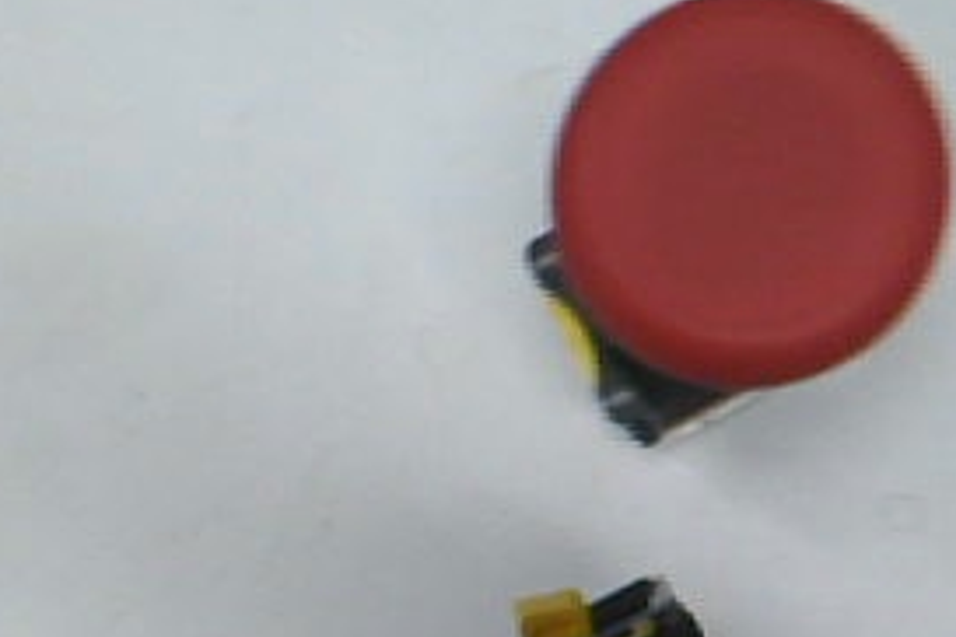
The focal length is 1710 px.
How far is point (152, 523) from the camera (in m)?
0.23
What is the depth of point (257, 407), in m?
0.23
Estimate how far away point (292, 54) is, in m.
0.23
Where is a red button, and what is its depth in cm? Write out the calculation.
Position in the image: (754, 173)
Endpoints: (555, 187), (947, 187)
Apparent size = 947 − 555 = 392 px
Physical size ≈ 3.6 cm
Distance from the camera = focal length × physical size / apparent size = 1710 × 3.6 / 392 = 15.7 cm
